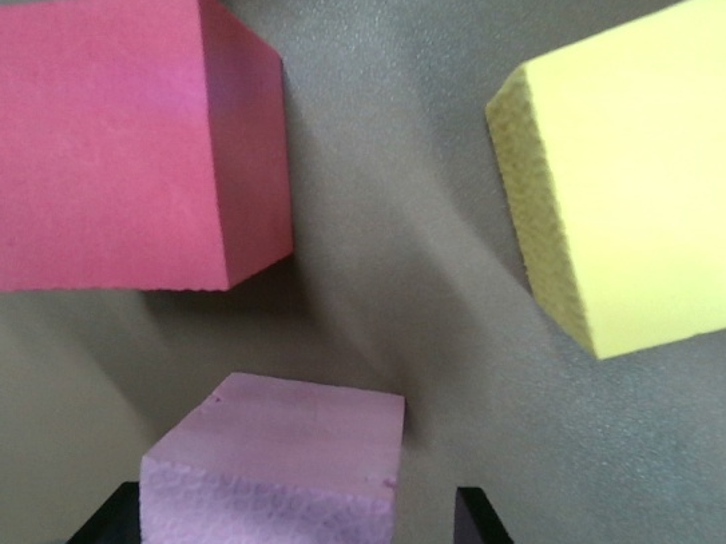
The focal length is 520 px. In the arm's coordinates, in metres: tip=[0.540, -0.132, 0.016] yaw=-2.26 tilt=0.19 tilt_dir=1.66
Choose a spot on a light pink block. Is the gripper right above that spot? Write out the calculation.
Light pink block: pixel (272, 513)
Where the gripper would land: (303, 513)
Gap right in the image ≈ 0.002 m
Gap up in the image ≈ 0.028 m
Image right, in the arm's axes = (cos(yaw), sin(yaw)) = (cos(-2.26), sin(-2.26)) = (-0.636, -0.772)
Image up, in the arm's axes = (-sin(yaw), cos(yaw)) = (0.772, -0.636)
Move = gap right · image right + gap up · image up = 0.002 · (-0.636, -0.772) + 0.028 · (0.772, -0.636) = (0.020, -0.019) m
Target = tip + move = (0.540, -0.132) + (0.020, -0.019) = (0.560, -0.151) m
Distance to move = √(0.020² + (-0.019)²) = 0.028 m
Lined up (within 0.02 m)? 0.028 ≥ 0.02, so no
